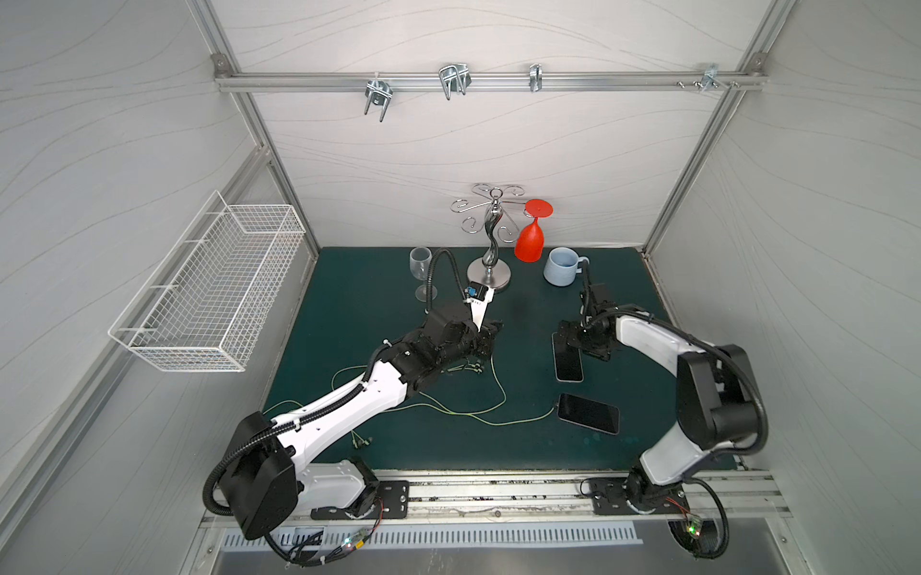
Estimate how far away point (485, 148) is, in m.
0.975
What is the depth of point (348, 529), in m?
0.719
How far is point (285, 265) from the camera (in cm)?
74.6
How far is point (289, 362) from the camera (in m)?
0.978
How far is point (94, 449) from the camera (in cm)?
52.9
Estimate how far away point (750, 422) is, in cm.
47.7
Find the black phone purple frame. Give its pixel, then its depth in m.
(576, 410), 1.062 m
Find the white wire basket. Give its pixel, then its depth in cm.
(208, 304), 69.7 cm
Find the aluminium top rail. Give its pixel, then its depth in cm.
(228, 81), 78.9 cm
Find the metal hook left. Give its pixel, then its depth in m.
(379, 92), 0.818 m
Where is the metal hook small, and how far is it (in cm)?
(535, 81), 79.6 cm
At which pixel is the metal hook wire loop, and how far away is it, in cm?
(453, 78), 78.6 cm
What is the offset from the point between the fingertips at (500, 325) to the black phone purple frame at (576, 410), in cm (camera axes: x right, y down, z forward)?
25.5, 29.4, 29.1
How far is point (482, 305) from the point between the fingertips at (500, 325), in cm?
11.1
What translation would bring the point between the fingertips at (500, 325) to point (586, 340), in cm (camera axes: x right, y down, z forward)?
20.6, 4.3, 4.8
